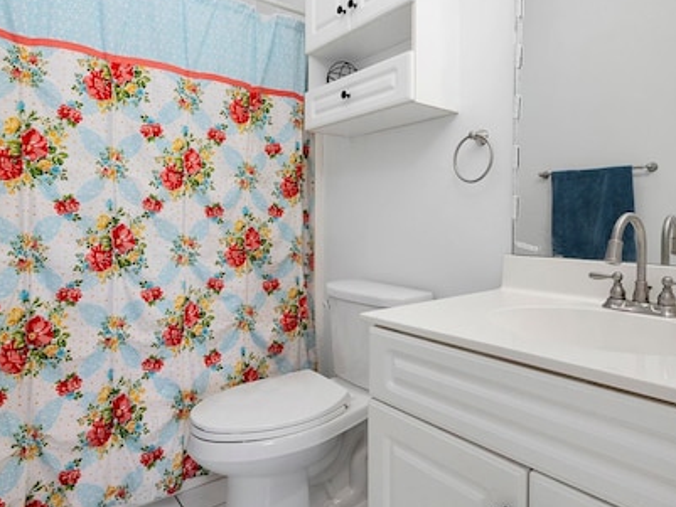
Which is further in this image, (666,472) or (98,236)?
(98,236)

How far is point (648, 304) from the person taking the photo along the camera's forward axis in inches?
35.4

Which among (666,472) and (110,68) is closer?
(666,472)

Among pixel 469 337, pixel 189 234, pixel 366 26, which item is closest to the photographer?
pixel 469 337

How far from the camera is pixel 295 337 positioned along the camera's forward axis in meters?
1.92

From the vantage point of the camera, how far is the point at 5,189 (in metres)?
1.37

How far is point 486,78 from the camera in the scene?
4.16 ft

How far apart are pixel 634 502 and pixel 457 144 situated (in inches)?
41.7

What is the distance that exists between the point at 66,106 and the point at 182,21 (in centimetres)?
51

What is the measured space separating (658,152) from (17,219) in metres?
1.76

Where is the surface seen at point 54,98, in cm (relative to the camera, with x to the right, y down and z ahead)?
(-87, -49, 142)

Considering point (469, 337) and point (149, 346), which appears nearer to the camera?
point (469, 337)

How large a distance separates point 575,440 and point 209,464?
99cm

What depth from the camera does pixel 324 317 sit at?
199 centimetres

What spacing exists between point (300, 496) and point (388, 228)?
0.92 metres

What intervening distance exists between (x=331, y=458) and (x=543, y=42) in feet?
4.90

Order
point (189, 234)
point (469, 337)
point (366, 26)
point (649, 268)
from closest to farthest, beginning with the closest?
point (469, 337) → point (649, 268) → point (366, 26) → point (189, 234)

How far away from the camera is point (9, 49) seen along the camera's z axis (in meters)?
1.35

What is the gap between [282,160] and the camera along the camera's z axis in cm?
183

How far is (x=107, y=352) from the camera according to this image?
1.54 metres

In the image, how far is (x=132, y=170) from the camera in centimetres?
154

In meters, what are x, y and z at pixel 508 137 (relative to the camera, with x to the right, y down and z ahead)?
(0.51, -0.35, 1.22)

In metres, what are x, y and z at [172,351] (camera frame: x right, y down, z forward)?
(-0.58, 0.34, 1.64)
